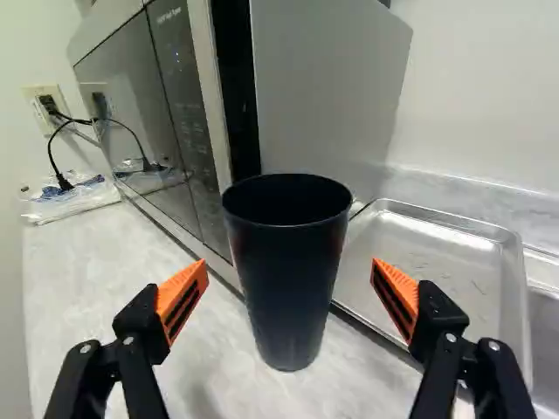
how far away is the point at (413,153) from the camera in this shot 17.0 inches.
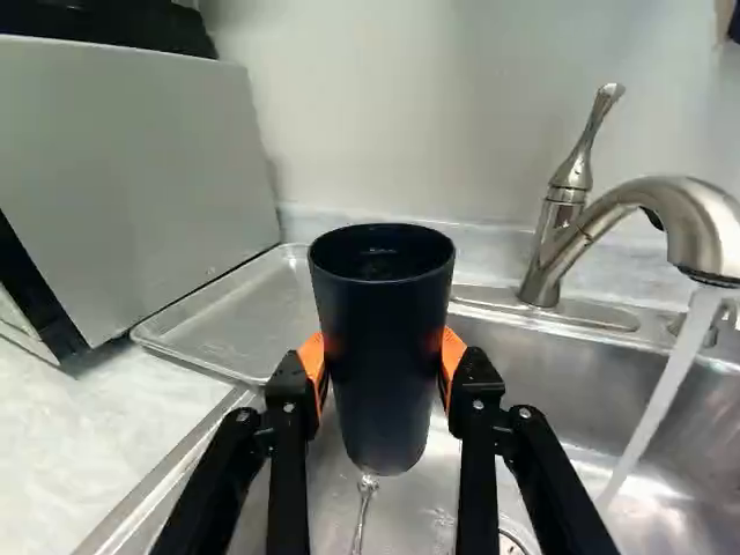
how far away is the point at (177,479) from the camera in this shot 8.5 inches.
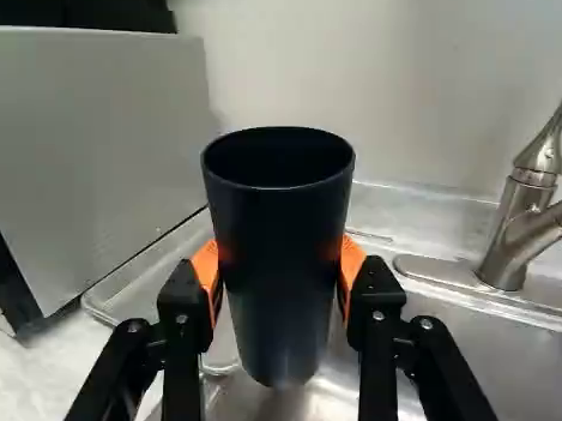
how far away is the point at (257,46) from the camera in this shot 19.1 inches.
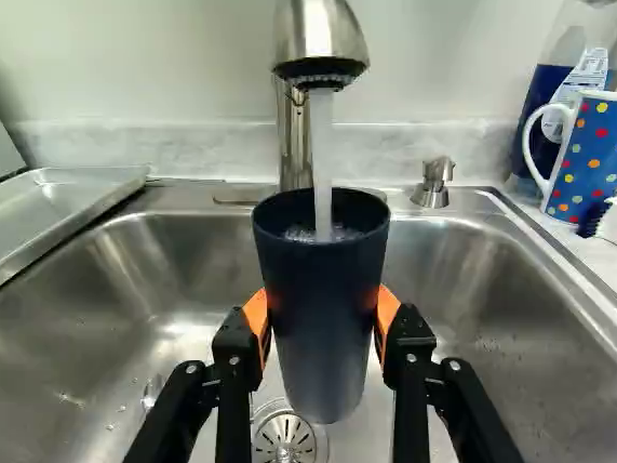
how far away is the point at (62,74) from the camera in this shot 16.9 inches.
